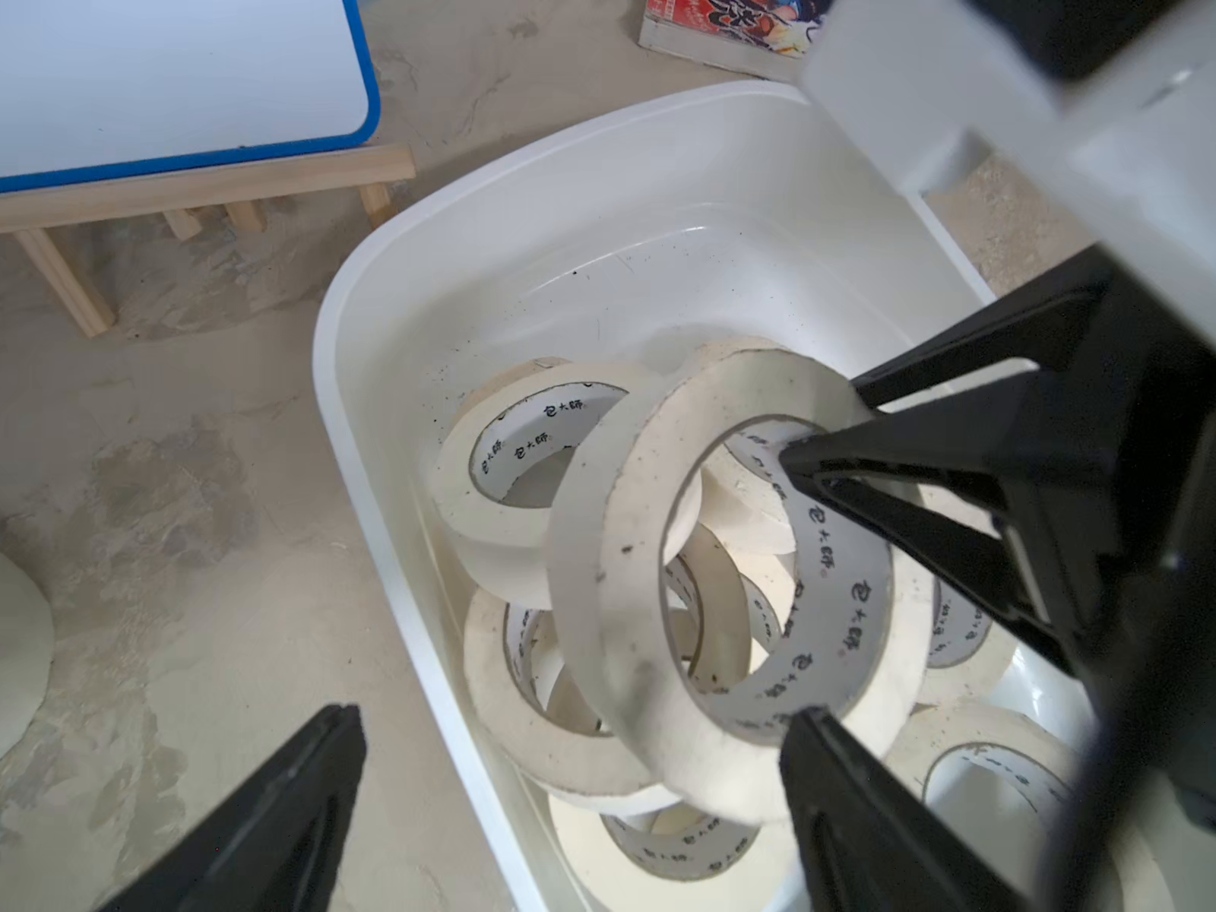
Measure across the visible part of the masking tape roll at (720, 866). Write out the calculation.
Actual size ≈ 9.0 cm
Edge pixels: (563, 852), (786, 878)
Size in the image = √((786 − 563)² + (878 − 852)²) = 225 px
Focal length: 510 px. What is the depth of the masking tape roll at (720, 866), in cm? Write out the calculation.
Depth = focal length × actual size ÷ size in the image = 510 × 9.0 ÷ 225 = 20.4 cm
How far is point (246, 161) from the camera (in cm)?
24.5
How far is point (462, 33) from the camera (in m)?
0.375
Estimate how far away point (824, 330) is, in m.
0.353
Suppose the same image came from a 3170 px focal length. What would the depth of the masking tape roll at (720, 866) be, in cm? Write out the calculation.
Depth = focal length × actual size ÷ size in the image = 3170 × 9.0 ÷ 225 = 126.8 cm
